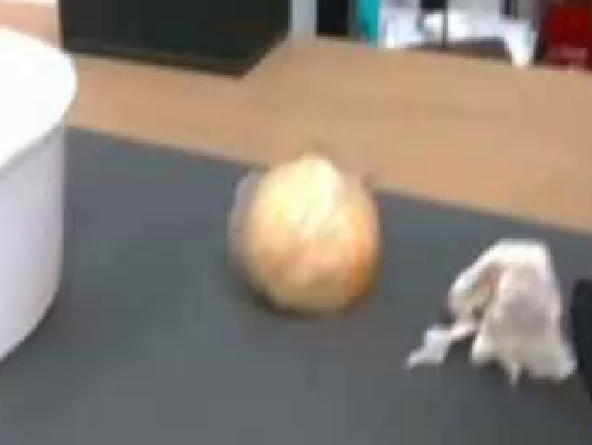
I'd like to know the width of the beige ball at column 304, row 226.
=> To fit around the beige ball at column 304, row 226, the fingers should spread 3.3 in.
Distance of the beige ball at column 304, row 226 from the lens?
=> The beige ball at column 304, row 226 has a depth from the camera of 17.5 in.
